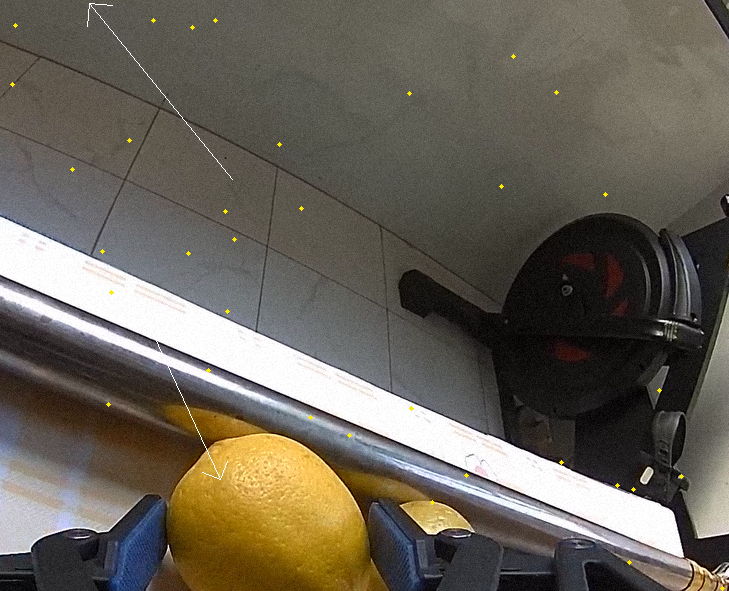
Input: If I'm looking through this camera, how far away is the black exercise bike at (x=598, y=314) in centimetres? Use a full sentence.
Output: Measured from the camera, the black exercise bike at (x=598, y=314) is 106.9 cm away.
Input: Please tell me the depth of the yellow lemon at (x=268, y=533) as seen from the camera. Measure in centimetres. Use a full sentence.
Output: The distance from the camera to the yellow lemon at (x=268, y=533) comes out to 12.8 cm.
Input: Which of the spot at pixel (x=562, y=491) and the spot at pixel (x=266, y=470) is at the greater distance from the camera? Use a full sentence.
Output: Between the spot at pixel (x=562, y=491) and the spot at pixel (x=266, y=470), the one lying at greater depth is the spot at pixel (x=562, y=491).
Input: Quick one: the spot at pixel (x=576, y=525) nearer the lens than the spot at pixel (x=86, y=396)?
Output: no
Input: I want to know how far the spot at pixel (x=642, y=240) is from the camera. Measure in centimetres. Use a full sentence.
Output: The spot at pixel (x=642, y=240) is at a depth of 106.2 cm.
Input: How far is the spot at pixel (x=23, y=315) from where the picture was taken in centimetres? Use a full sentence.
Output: From where the picture was taken, the spot at pixel (x=23, y=315) is about 13.9 cm away.
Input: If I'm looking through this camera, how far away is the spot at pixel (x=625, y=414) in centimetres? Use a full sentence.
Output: The image puts the spot at pixel (x=625, y=414) at a depth of 95.7 cm.
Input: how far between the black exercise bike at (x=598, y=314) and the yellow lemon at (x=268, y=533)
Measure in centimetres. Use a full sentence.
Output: A straight line from the black exercise bike at (x=598, y=314) to the yellow lemon at (x=268, y=533) would be 106.8 cm long.
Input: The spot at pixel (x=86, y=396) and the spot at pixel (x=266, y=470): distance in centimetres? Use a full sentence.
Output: Going straight from the spot at pixel (x=86, y=396) to the spot at pixel (x=266, y=470) covers 6.3 cm.
